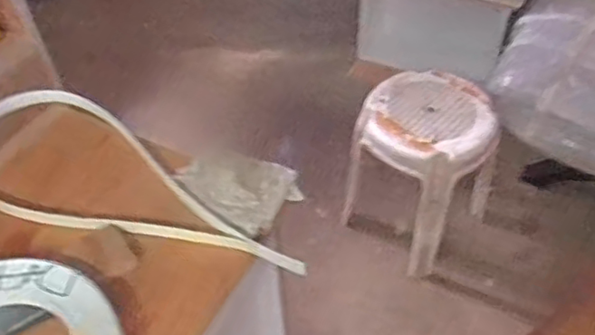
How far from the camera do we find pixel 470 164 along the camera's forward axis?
144.9 centimetres

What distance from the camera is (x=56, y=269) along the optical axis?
674mm

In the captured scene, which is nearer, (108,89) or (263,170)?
(263,170)

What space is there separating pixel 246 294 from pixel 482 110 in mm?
740

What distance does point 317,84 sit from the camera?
2.110m

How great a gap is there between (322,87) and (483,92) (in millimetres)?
651

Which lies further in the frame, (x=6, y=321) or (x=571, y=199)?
(x=571, y=199)

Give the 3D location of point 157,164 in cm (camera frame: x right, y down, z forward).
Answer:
(-18.5, -0.4, 81.7)

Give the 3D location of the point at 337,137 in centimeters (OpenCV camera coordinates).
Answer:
(13.6, -10.4, 210.9)

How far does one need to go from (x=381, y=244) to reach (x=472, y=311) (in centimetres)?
31.3

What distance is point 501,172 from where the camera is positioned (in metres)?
2.040

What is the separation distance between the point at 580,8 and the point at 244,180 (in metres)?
1.508

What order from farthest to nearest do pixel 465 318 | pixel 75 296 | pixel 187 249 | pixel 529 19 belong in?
pixel 529 19 > pixel 465 318 > pixel 187 249 > pixel 75 296

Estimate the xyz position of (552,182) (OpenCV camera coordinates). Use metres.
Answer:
(0.845, 0.049, 2.050)

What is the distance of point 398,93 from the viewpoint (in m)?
1.588

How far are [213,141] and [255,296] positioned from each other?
91.3cm

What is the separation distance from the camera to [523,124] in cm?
170.6

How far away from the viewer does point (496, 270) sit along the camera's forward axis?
1.752m

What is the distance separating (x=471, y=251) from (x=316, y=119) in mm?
683

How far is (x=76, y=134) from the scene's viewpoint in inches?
34.80

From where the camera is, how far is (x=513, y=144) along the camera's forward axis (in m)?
2.011

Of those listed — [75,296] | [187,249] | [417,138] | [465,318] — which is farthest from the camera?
[465,318]

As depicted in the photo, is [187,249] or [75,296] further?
[187,249]
